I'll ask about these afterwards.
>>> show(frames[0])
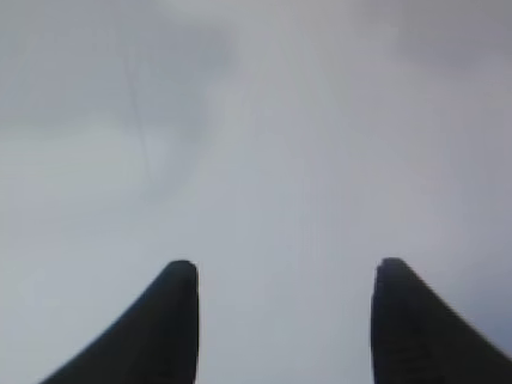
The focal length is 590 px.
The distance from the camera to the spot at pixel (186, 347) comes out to one hundred eight millimetres.
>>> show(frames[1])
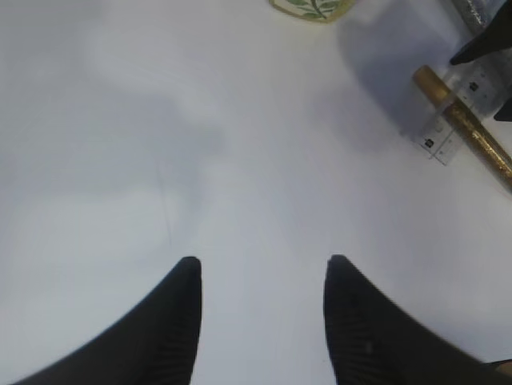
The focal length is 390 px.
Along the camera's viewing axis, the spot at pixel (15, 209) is two hundred fifty-five millimetres out.
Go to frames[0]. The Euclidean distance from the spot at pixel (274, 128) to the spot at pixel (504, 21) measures one hundred ten millimetres.
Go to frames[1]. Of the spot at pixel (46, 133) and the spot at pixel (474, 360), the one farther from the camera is the spot at pixel (46, 133).
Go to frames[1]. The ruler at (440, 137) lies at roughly two hundred seventy-three millimetres from the camera.
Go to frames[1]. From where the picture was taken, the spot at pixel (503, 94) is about two hundred seventy-three millimetres away.
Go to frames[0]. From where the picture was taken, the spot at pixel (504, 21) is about two hundred forty-nine millimetres away.
